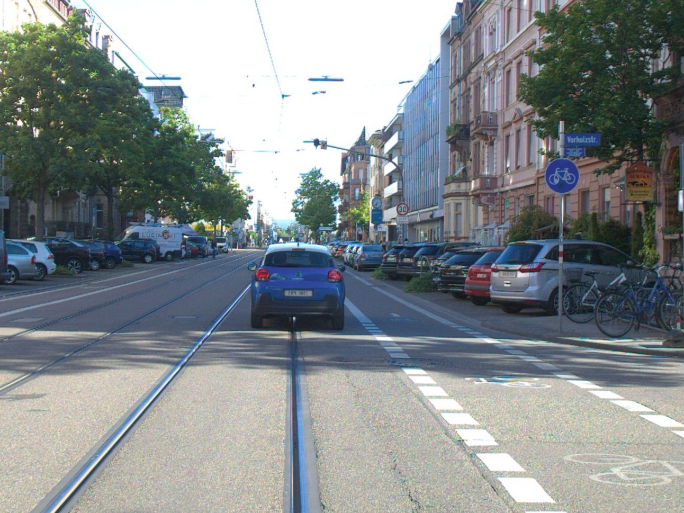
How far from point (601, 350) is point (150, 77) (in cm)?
3093

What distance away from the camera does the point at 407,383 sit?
9.38 m

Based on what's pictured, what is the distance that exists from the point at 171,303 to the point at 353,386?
511 inches

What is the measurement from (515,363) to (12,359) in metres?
6.59

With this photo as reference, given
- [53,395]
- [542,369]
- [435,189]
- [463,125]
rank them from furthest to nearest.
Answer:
[435,189], [463,125], [542,369], [53,395]

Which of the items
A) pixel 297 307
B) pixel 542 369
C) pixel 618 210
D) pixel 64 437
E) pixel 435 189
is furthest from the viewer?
pixel 435 189

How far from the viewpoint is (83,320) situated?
1667 cm

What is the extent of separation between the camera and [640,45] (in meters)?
28.6

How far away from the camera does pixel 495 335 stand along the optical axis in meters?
14.9

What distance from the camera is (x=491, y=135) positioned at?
53153mm

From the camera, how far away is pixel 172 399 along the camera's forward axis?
838 cm

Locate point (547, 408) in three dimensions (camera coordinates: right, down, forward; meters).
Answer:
(1.93, 1.36, 8.11)

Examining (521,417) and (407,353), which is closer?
(521,417)

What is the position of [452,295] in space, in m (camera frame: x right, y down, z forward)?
(3.45, 1.16, 26.73)

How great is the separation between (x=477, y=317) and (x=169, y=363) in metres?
9.50

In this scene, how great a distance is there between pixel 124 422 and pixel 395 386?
3.10 metres

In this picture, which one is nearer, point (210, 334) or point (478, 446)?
point (478, 446)

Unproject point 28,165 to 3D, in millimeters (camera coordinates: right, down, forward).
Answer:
(-11301, -3126, 30424)

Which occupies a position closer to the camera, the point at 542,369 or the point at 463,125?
the point at 542,369

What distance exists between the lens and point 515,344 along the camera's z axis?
1357 centimetres

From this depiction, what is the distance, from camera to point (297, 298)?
47.9ft

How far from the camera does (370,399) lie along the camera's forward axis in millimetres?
8563

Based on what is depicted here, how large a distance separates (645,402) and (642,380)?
156 cm
